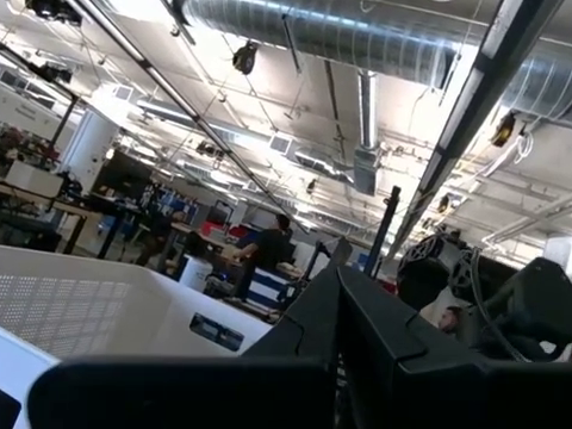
* **the point at (560, 67) depth from viewpoint:** 182 cm
* **distance the point at (318, 224) to the point at (356, 281):** 534 cm
* **proximity winner the basket wall at pixel (47, 311) vs the point at (356, 281):** the point at (356, 281)
* **depth at the point at (26, 377):** 17 cm
* **sensor-to-point at (297, 37) distance:** 239 cm
* **farther object (the point at (18, 272) | the point at (318, 224)):** the point at (318, 224)
